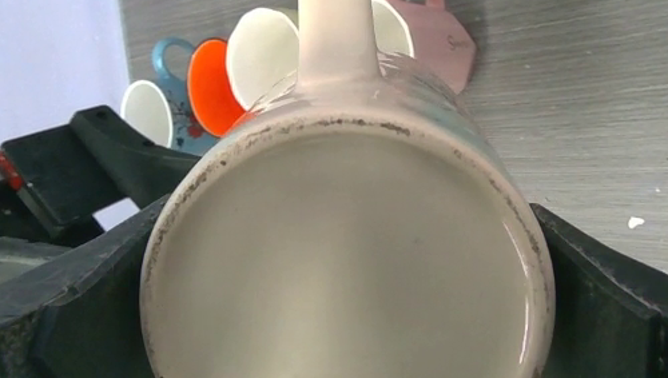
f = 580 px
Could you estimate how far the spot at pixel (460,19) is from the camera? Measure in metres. 0.43
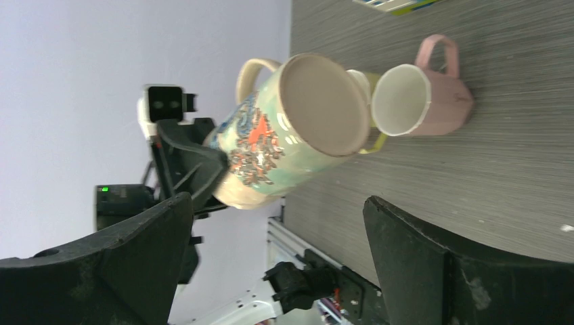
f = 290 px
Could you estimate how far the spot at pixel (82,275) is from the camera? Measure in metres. 0.07
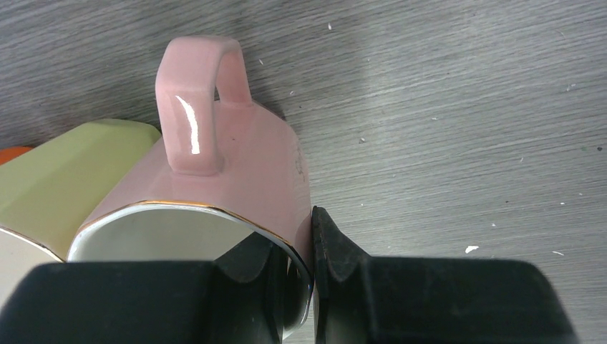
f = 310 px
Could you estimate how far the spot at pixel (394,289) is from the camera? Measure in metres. 0.03
